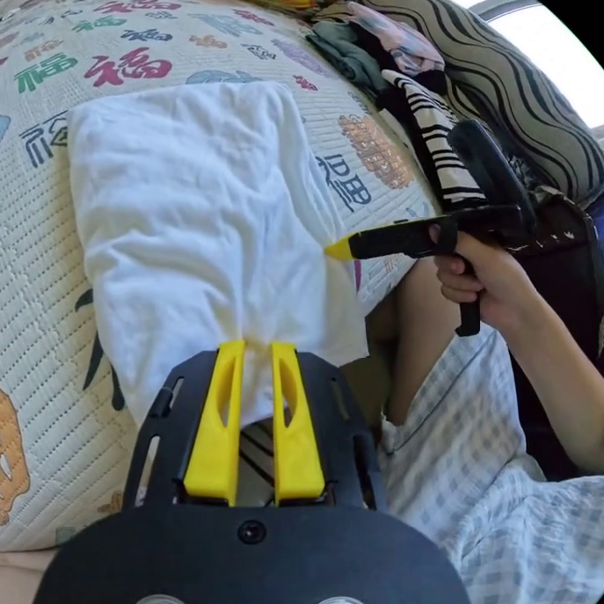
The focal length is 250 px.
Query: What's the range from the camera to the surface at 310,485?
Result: I'd estimate 5.5 centimetres.
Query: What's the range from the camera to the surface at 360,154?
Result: I'd estimate 36.0 centimetres.
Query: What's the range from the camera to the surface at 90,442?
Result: I'd estimate 11.0 centimetres.
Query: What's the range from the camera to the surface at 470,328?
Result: I'd estimate 22.1 centimetres.
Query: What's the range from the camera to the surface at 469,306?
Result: I'd estimate 21.6 centimetres.
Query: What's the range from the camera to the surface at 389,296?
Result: I'd estimate 41.0 centimetres.
